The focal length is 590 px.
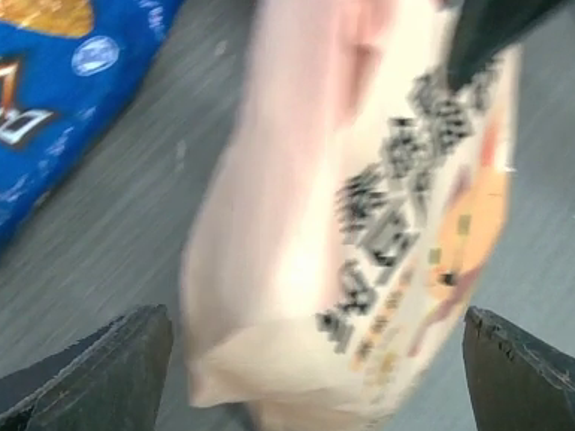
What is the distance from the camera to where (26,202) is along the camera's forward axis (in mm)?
356

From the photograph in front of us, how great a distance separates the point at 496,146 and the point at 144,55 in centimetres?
25.0

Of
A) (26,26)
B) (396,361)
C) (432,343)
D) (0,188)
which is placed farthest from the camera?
(26,26)

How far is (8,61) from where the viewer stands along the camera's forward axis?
0.405 m

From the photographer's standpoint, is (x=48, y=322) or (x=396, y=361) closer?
(x=396, y=361)

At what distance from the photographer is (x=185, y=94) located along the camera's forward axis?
0.435m

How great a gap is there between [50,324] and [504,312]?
0.989ft

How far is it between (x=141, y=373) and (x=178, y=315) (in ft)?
0.861

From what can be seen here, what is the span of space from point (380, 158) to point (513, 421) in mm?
109

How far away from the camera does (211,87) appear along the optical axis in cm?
43.9

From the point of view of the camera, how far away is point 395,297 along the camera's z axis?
0.227 m

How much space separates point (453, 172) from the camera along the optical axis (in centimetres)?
24.5

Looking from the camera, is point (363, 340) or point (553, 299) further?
point (553, 299)

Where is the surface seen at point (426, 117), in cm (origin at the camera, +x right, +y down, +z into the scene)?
(5.2, -3.6, 21.7)

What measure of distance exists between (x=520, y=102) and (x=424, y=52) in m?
0.277

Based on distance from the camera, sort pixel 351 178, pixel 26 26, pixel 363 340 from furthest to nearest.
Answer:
pixel 26 26
pixel 363 340
pixel 351 178

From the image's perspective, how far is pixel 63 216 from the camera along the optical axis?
0.401m

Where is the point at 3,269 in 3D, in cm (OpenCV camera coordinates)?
(-18.2, 3.5, 38.8)

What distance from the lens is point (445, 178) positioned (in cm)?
24.0

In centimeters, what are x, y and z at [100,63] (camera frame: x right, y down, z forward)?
(-12.1, -9.9, 39.6)

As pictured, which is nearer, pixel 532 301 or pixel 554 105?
pixel 532 301

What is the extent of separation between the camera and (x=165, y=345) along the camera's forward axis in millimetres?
153

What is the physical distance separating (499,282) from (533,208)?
0.065 metres
